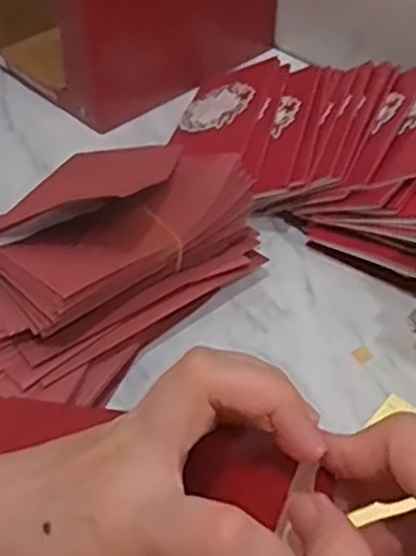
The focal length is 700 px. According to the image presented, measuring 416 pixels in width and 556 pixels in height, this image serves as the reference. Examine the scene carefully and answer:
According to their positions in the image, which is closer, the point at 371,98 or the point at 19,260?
the point at 19,260

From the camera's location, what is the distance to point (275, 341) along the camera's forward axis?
0.46m

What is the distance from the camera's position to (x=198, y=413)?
0.812 feet

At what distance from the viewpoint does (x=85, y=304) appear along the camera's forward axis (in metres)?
0.41

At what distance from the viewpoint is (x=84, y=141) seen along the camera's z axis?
2.002 ft

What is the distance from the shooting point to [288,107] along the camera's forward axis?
1.882ft

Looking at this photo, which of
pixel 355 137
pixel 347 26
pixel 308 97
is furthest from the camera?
pixel 347 26

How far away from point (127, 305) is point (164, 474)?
0.20 meters

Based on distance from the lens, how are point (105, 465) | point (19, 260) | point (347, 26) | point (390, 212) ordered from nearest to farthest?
point (105, 465) < point (19, 260) < point (390, 212) < point (347, 26)

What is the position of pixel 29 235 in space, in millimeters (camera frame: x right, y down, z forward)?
(-111, -27, 431)

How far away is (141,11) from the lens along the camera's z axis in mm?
596

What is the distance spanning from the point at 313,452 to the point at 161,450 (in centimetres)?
5.3

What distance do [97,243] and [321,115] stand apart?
9.13 inches

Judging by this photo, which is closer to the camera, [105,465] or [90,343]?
[105,465]

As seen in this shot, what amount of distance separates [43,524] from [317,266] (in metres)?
0.30

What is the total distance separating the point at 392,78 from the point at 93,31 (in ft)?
0.85

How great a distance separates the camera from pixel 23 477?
282 mm

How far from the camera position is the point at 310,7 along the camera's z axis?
0.67m

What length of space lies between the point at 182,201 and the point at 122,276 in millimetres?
79

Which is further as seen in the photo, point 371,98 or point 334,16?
point 334,16

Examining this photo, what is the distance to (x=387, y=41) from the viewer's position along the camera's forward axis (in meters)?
0.62

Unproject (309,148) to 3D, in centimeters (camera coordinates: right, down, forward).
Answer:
(7.6, -9.8, 52.9)

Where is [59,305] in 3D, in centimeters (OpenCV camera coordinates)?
(-8.3, 1.5, 39.2)
